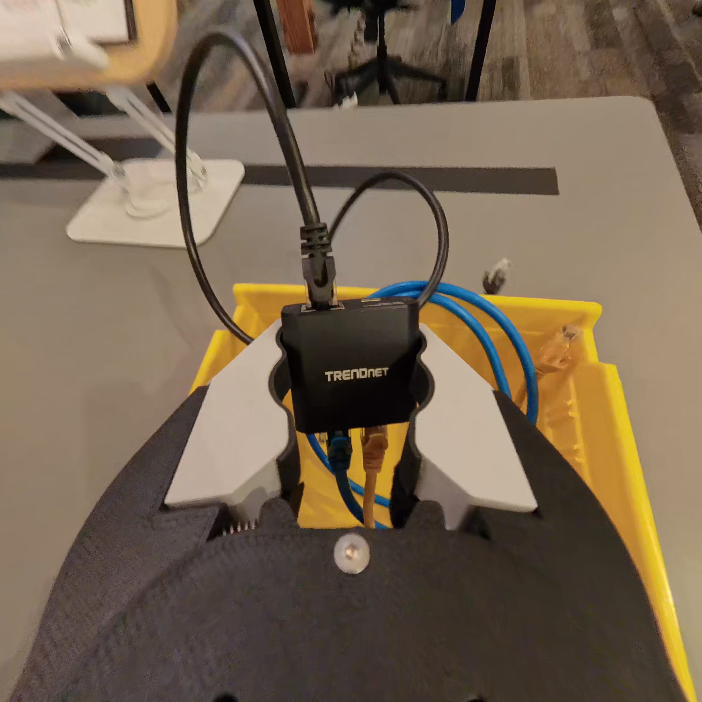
What's the depth of the black switch at (353, 361) in this frame?
[A] 11 cm
[B] 7 cm
[C] 4 cm
[D] 3 cm
A
Let me check the distance from the blue plug at (340, 452) to the black switch at (353, 361).
[A] 4 cm
[B] 3 cm
[C] 6 cm
[D] 10 cm
A
Pixel (358, 474) is how far from the camera?
[A] 10 cm
[B] 15 cm
[C] 34 cm
[D] 22 cm
D
